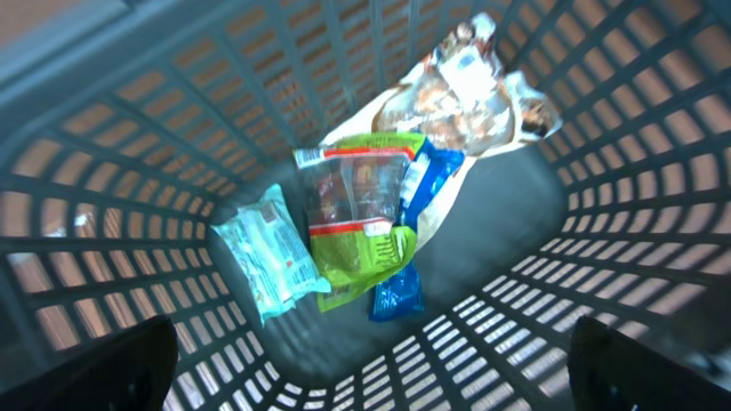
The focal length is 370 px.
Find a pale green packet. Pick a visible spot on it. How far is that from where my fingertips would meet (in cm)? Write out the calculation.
Where the fingertips would meet: at (362, 337), depth: about 9.5 cm
Pale green packet: at (259, 234), depth: about 38.0 cm
Forward = object depth - fingertip depth = 38.0 - 9.5 = 28.5 cm
Right of the fingertips: about -10.8 cm
Down from the fingertips: about -0.5 cm
Total distance = sqrt(forward^2 + right^2 + down^2) = sqrt(28.5^2 + (-10.8)^2 + (-0.5)^2) = 30.5 cm
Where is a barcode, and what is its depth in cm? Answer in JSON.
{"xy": [308, 155], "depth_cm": 39.1}
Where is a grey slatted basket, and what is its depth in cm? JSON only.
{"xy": [155, 114], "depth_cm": 24.5}
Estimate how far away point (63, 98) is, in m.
0.197
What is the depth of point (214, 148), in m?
0.317
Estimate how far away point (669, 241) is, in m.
0.243
